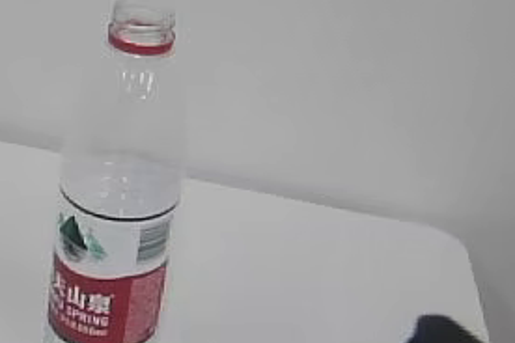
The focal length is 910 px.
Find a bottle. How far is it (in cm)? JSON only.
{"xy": [125, 144], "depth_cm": 43.6}
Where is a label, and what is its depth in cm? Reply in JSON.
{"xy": [109, 258], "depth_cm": 45.8}
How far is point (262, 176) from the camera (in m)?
0.722
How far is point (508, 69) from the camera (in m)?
0.641
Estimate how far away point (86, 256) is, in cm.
46.1
